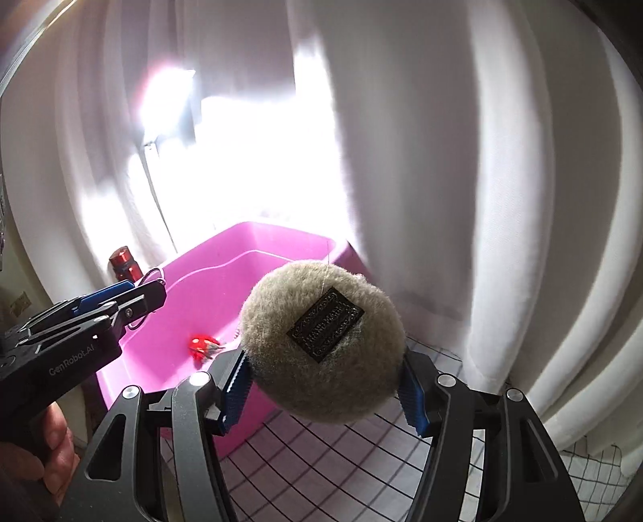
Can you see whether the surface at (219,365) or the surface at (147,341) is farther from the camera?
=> The surface at (147,341)
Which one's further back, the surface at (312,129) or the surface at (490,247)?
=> The surface at (312,129)
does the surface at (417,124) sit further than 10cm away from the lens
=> Yes
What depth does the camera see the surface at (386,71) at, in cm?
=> About 20cm
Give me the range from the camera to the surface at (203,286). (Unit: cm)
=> About 41cm
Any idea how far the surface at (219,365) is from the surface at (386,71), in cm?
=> About 31cm
